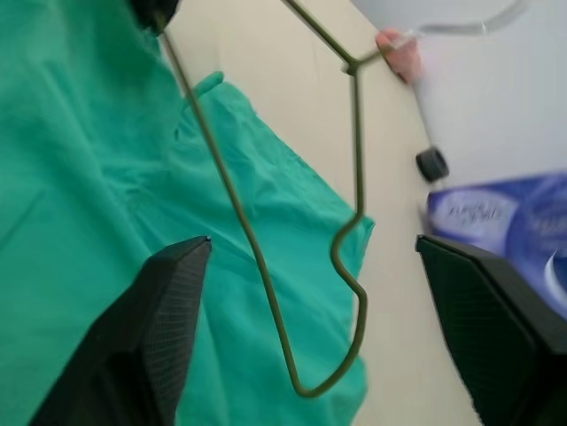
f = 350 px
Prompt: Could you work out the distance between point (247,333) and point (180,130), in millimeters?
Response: 146 millimeters

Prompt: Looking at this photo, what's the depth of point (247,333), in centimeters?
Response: 22.9 centimeters

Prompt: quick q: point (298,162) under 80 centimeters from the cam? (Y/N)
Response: Y

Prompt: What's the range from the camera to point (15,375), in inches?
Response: 5.3 inches

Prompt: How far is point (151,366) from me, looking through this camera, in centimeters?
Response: 6.3 centimeters

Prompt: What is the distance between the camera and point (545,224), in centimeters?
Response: 47.8 centimeters

